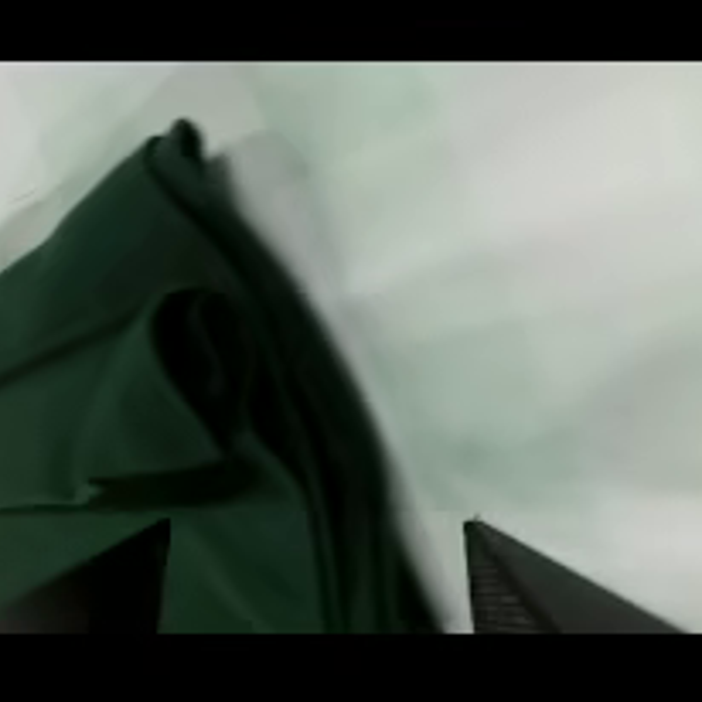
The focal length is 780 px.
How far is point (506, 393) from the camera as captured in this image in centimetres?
17.0

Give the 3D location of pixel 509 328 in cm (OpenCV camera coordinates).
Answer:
(3.3, -0.5, 16.4)

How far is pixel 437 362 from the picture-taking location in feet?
0.581

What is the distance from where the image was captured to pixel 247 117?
0.596ft

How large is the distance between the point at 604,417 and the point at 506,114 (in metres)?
0.062

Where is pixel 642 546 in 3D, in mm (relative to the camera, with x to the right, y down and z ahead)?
(61, 41, 165)

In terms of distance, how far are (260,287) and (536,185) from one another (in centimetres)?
7.4

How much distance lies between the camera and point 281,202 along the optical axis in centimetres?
18.5

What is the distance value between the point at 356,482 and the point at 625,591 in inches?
2.64

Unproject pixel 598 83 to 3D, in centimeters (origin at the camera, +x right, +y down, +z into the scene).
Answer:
(4.2, -4.6, 13.9)

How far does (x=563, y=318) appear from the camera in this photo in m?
0.157

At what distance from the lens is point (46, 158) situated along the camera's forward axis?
22.6 cm

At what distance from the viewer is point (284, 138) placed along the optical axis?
0.585 ft

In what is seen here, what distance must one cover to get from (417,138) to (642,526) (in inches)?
3.63

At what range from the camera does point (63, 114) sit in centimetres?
21.5

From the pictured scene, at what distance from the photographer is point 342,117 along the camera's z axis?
16.8cm

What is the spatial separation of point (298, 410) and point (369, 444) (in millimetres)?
20
